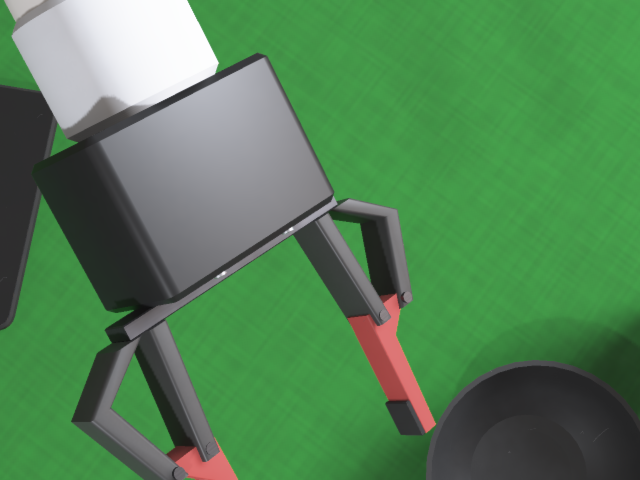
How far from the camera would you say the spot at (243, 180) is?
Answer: 381 mm.
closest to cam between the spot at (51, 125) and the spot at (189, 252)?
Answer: The spot at (189, 252).
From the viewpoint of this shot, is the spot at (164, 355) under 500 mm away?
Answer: Yes.
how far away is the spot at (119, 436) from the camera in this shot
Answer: 360 mm.
